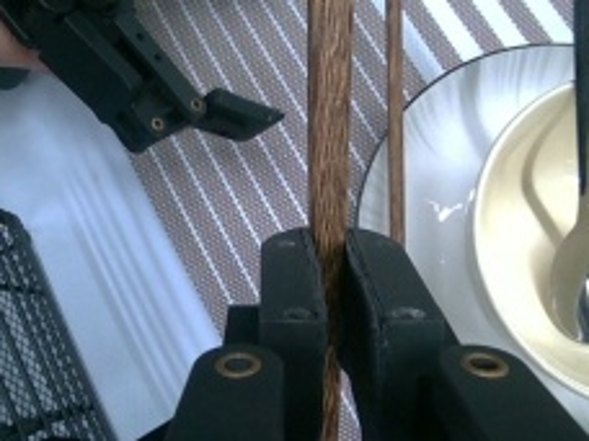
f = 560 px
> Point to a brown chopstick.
<329, 88>
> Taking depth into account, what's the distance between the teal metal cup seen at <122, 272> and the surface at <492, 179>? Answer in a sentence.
No teal metal cup in view, so I can't say.
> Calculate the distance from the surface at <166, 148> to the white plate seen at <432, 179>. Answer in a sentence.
The actual distance between the surface at <166, 148> and the white plate seen at <432, 179> is close to 0.134 m.
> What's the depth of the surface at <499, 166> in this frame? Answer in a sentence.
Relative to the camera, the surface at <499, 166> sits at a depth of 0.220 m.
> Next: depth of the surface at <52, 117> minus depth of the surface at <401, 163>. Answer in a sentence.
Seen from the camera, the surface at <52, 117> lies further off than the surface at <401, 163> by about 0.055 m.
